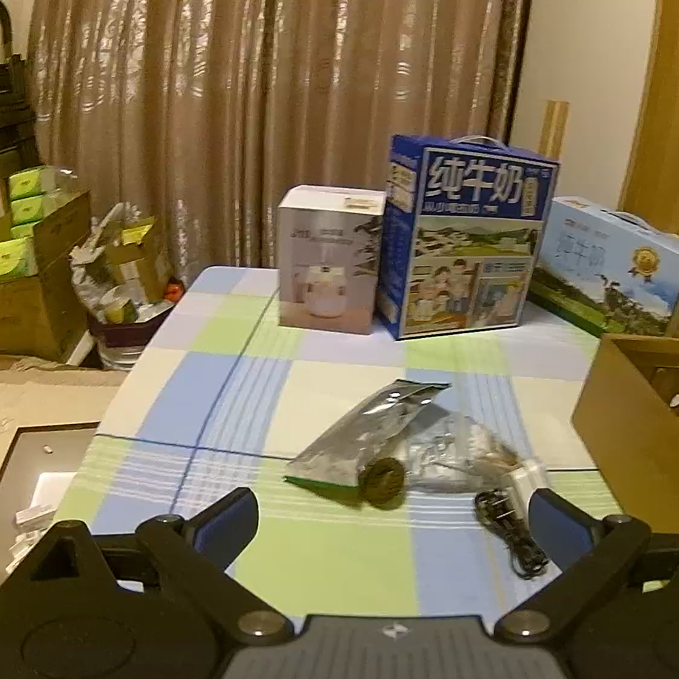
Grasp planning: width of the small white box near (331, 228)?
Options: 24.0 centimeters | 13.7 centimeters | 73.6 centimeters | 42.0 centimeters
13.7 centimeters
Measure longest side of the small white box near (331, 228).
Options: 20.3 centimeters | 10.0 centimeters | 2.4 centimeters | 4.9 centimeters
20.3 centimeters
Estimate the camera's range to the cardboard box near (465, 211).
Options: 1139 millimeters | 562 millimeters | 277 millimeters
562 millimeters
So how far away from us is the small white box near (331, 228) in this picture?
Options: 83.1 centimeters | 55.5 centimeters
55.5 centimeters
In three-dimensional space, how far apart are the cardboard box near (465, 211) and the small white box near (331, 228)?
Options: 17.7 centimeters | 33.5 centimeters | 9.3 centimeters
17.7 centimeters
